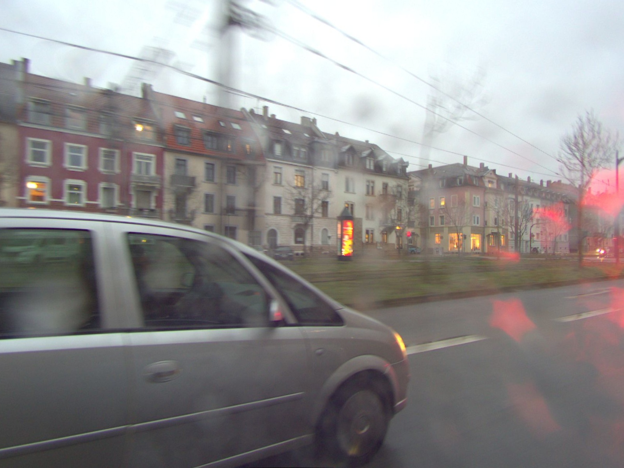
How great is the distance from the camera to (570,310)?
28.0 ft

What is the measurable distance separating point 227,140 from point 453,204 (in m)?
72.6

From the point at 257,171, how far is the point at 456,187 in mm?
72384

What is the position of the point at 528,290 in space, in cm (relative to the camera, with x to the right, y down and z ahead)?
(664, 167, 1219)

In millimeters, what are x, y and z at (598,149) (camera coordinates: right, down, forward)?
(14281, -4031, 20019)

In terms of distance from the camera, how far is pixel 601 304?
9567mm

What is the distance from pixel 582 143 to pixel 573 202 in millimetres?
2836

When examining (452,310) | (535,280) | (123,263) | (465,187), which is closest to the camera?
(123,263)

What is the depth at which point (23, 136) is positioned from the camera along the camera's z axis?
30950 mm

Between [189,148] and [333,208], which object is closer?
[189,148]

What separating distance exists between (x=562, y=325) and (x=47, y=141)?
125 feet

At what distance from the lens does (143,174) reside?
3609 cm

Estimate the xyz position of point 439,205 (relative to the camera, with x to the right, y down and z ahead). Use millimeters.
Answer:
(24920, -5341, 76727)

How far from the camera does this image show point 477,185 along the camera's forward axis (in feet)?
243

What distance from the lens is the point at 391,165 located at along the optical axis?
199 feet

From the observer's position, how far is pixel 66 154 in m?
33.0

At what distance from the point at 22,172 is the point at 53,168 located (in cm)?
225

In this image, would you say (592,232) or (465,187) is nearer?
(592,232)

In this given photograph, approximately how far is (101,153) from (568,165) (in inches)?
1412

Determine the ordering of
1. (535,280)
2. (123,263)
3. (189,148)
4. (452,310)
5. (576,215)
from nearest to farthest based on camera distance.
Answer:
(123,263), (452,310), (535,280), (576,215), (189,148)

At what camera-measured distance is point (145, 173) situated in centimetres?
3626

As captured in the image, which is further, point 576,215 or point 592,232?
point 592,232

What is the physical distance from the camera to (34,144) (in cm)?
3576
